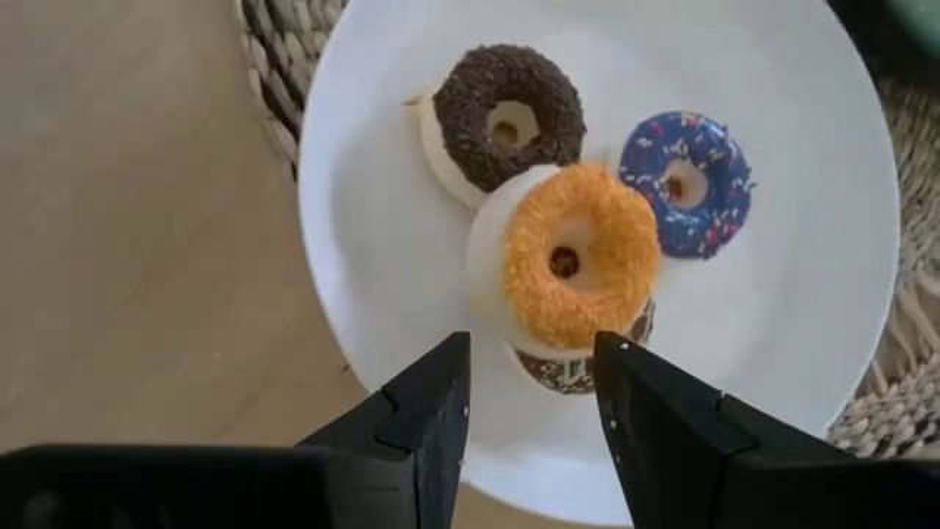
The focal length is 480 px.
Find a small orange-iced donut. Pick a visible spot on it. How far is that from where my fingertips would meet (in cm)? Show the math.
Where the fingertips would meet: pixel (518, 352), depth ≈ 11.0 cm
Small orange-iced donut: pixel (563, 247), depth ≈ 11.9 cm
Forward = object depth − fingertip depth = 11.9 − 11.0 = 0.9 cm
Right of the fingertips ≈ 1.2 cm
Down from the fingertips ≈ -2.5 cm
Distance = √(forward² + right² + down²) = √(0.9² + 1.2² + (-2.5)²) = 2.9 cm
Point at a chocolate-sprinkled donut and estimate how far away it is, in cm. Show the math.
Location: (501, 115)
Edge pixels: (424, 151), (570, 84)
Span in the image = √((570 − 424)² + (151 − 84)²) = 161 px
Real span ≈ 4.6 cm
Depth = focal length × real span / span in the image = 480 × 4.6 / 161 = 13.7 cm
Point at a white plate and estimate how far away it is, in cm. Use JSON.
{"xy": [771, 313], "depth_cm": 17.4}
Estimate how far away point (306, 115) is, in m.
0.122
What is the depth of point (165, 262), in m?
0.141
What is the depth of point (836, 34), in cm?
16.3
